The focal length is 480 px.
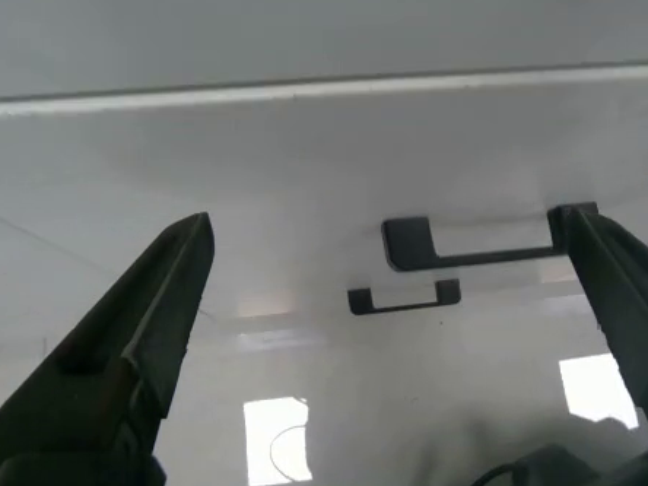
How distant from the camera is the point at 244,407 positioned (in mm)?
651

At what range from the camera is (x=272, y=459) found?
63.8cm

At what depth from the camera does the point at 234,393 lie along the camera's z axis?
2.132 feet

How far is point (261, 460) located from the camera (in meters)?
0.63

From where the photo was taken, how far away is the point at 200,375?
0.66 metres

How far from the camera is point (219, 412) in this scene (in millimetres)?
645
